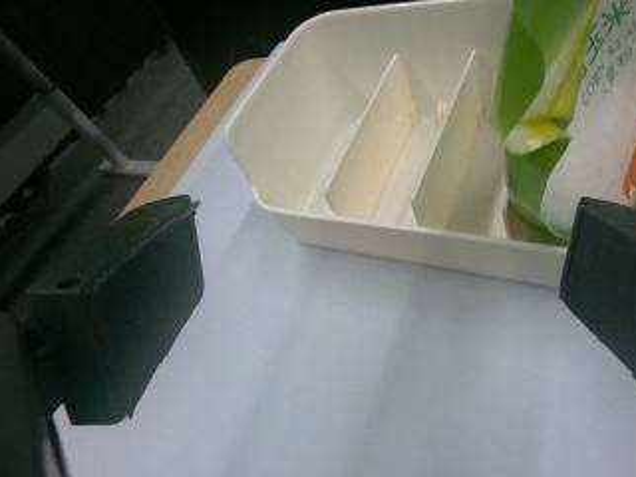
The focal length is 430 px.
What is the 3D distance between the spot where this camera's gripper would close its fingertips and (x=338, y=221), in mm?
133

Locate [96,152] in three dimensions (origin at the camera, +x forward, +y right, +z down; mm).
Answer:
(1977, -965, -379)

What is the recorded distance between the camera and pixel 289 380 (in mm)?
251

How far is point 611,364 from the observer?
7.52 inches

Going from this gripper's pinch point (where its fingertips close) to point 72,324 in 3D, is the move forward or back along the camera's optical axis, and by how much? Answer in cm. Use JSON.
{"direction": "back", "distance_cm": 4.1}

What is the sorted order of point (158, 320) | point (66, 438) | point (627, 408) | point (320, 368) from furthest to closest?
point (66, 438), point (320, 368), point (627, 408), point (158, 320)

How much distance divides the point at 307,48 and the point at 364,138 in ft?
0.281

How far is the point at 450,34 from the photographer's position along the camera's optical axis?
0.875 feet

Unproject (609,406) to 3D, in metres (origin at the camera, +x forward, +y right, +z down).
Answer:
(0.182, 0.131, 0.076)

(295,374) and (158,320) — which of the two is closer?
(158,320)

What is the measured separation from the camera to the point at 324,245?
0.287m

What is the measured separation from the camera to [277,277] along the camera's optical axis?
0.988 ft

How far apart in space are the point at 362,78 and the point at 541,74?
19.1cm

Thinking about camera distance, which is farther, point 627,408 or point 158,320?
point 627,408

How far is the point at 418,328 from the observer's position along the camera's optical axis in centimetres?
23.9

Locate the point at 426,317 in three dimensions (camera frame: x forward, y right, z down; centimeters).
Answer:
(24.1, 6.2, 4.5)

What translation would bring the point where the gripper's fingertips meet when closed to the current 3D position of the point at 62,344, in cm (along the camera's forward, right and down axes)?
(-3.9, -5.2, 2.0)

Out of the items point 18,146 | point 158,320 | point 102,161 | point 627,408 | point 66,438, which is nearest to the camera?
point 158,320

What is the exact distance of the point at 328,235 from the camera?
0.869ft

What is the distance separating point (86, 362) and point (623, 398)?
0.698ft

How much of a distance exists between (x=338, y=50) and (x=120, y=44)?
7.265ft

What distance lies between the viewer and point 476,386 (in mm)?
210

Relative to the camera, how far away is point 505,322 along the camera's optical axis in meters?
0.222

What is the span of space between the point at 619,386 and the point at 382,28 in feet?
0.818

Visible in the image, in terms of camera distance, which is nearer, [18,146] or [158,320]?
[158,320]

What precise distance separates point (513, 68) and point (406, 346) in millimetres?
150

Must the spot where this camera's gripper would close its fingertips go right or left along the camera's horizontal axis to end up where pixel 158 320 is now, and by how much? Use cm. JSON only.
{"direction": "left", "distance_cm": 4.4}
